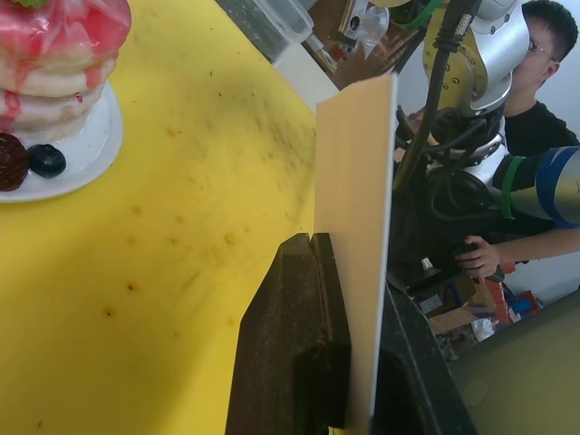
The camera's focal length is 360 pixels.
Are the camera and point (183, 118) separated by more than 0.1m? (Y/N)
Y

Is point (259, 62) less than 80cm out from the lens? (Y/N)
Y

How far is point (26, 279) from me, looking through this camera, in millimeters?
117mm

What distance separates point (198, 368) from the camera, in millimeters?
144mm

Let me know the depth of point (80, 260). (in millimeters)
133mm

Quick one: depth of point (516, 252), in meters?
0.898m

